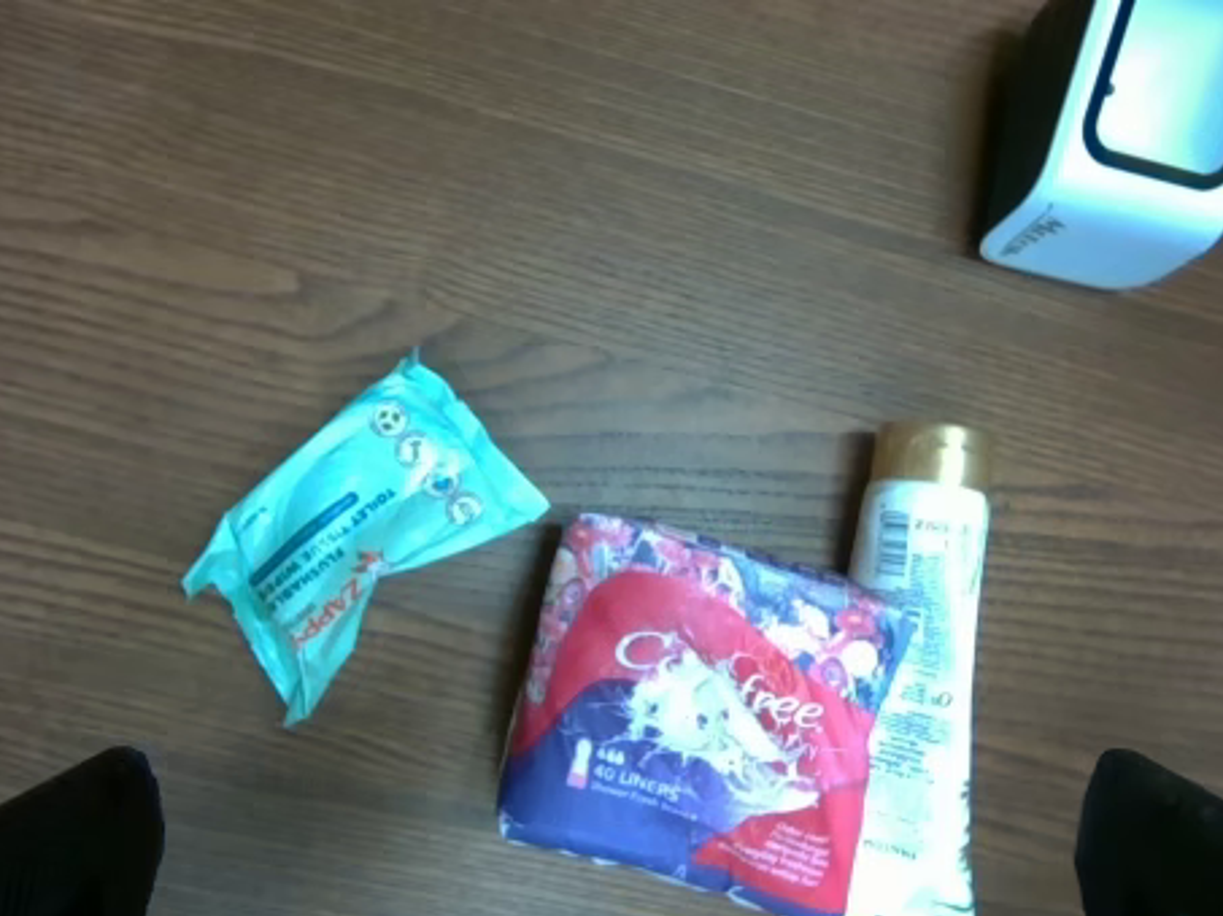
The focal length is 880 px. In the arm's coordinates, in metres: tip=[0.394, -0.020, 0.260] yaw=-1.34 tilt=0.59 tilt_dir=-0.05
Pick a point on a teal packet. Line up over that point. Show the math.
Teal packet: at (398, 490)
Going straight down, the gripper lands at: (476, 640)
Offset right in the picture ≈ -0.032 m
Offset up in the picture ≈ 0.057 m
Picture right, in the arm's axes = (cos(yaw), sin(yaw)) = (cos(-1.34), sin(-1.34)) = (0.229, -0.973)
Picture up, in the arm's axes = (-sin(yaw), cos(yaw)) = (0.973, 0.229)
Move = offset right × picture right + offset up × picture up = -0.032 × (0.229, -0.973) + 0.057 × (0.973, 0.229) = (0.048, 0.044) m
Goal = tip + move = (0.394, -0.020) + (0.048, 0.044) = (0.442, 0.024) m
Distance to move = √(0.048² + 0.044²) = 0.065 m
Lined up already (within 0.02 m)? 0.065 ≥ 0.02, so no
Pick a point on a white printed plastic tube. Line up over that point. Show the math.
White printed plastic tube: at (927, 503)
Going straight down, the gripper lands at: (476, 640)
Offset right in the picture ≈ 0.170 m
Offset up in the picture ≈ 0.056 m
Picture right, in the arm's axes = (cos(yaw), sin(yaw)) = (cos(-1.34), sin(-1.34)) = (0.229, -0.973)
Picture up, in the arm's axes = (-sin(yaw), cos(yaw)) = (0.973, 0.229)
Move = offset right × picture right + offset up × picture up = 0.170 × (0.229, -0.973) + 0.056 × (0.973, 0.229) = (0.093, -0.153) m
Goal = tip + move = (0.394, -0.020) + (0.093, -0.153) = (0.487, -0.173) m
Distance to move = √(0.093² + (-0.153)²) = 0.179 m
Lined up already (within 0.02 m)? 0.179 ≥ 0.02, so no
